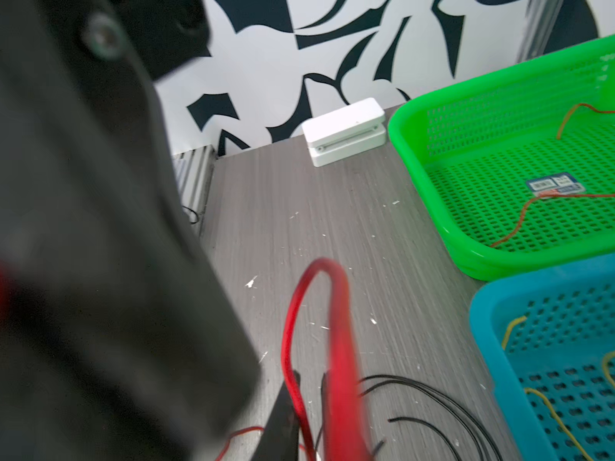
For this image, is the spot at [378, 40] less than 72 cm away from the camera? (Y/N) Y
How much distance separates the camera from the spot at [586, 371]? A rough figure will do. The spot at [586, 371] appears at a camera distance of 22 cm.
What's the distance to the spot at [227, 225] from the camera position? A rough figure will do. Seen from the camera, the spot at [227, 225] lies at a depth of 45 cm.
Could you check if the spot at [372, 301] is closer to the camera than 63 cm? (Y/N) Y
Depth reading at the spot at [440, 33]? A rough figure will do. Along the camera's viewing axis, the spot at [440, 33] is 50 cm out.
